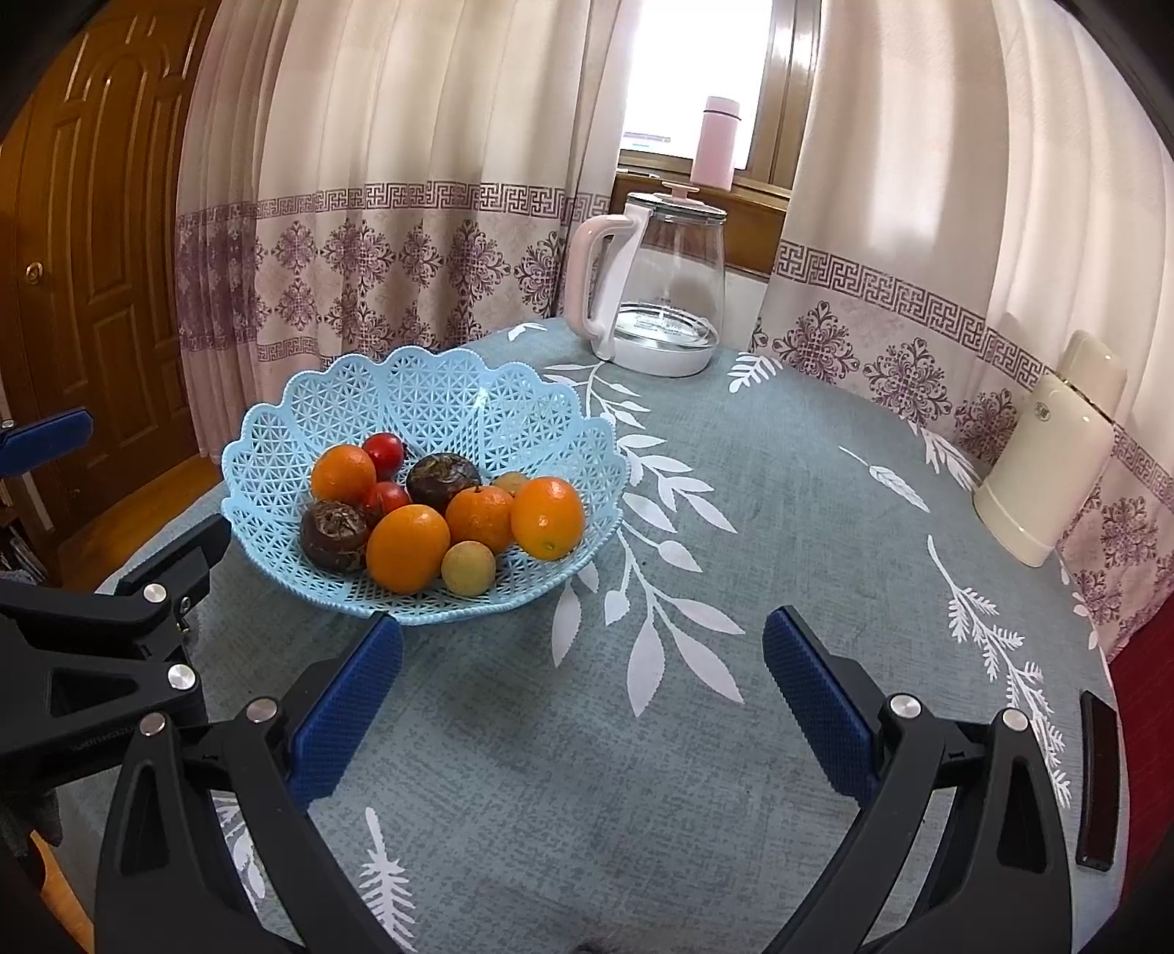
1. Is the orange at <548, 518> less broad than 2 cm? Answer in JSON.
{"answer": false}
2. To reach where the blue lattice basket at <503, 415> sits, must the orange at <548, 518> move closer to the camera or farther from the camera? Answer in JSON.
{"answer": "farther"}
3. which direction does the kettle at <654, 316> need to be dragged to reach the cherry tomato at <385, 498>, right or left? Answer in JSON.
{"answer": "left"}
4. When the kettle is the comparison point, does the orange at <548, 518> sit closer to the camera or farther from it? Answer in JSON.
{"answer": "closer"}
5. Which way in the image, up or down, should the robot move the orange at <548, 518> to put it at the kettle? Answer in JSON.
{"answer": "up"}
